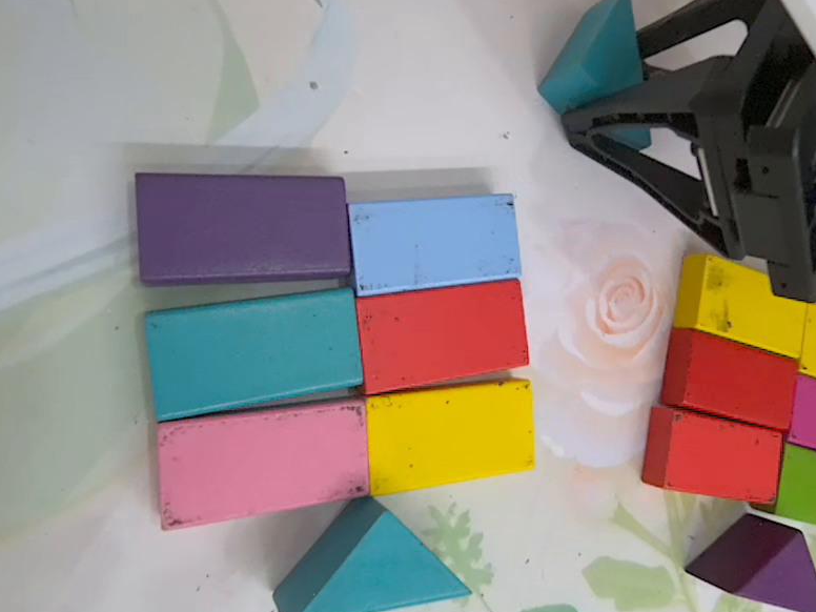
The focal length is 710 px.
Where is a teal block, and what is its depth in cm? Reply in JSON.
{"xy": [367, 568], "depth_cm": 21.0}
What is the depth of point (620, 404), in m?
0.287
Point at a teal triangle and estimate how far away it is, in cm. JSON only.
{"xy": [598, 64], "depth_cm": 26.5}
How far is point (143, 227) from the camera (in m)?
0.200
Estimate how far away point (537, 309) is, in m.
0.272
